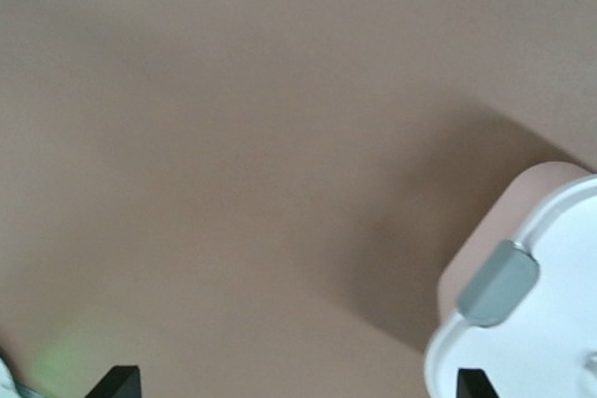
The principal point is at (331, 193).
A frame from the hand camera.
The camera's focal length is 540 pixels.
Work out the vector from the gripper's fingertips to the grey plastic clip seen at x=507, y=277, giving x, y, z in m along the camera axes x right, y down, z forward. -> [0.134, -0.004, 0.210]
